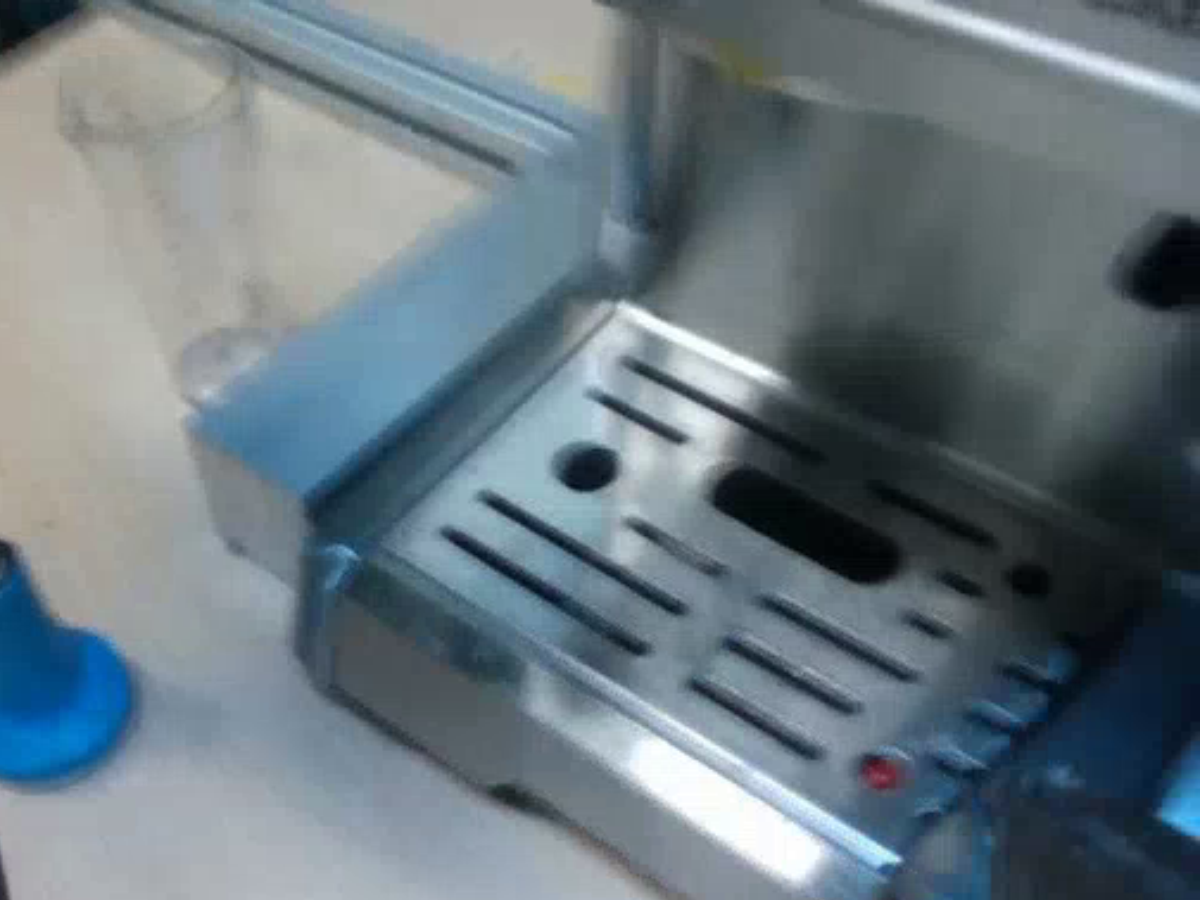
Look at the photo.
> Between the blue tamper at <41, 711> and the slotted steel drip tray at <844, 623>, which one is actually smaller?
blue tamper
> On the image's horizontal axis, does the slotted steel drip tray at <844, 623> fall left or right of the blue tamper at <41, 711>?
right
